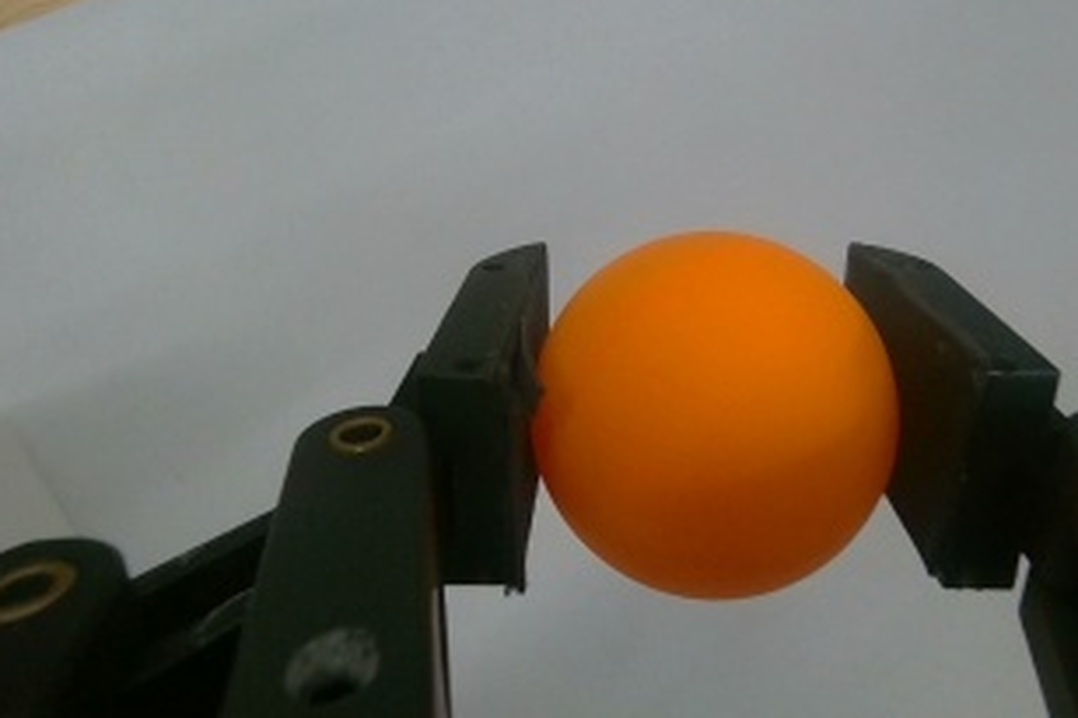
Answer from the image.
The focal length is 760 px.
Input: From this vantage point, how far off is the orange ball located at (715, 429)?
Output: Roughly 8 cm.
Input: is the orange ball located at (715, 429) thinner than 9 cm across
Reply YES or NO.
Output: YES.
